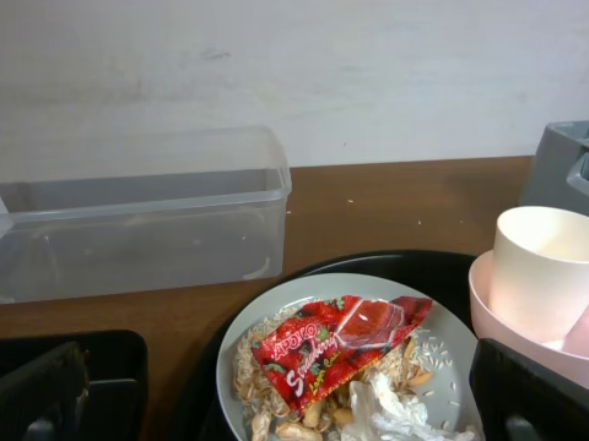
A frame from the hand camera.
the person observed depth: no person in this image
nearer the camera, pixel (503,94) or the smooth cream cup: the smooth cream cup
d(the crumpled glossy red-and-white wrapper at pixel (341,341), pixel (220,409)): 8.7 cm
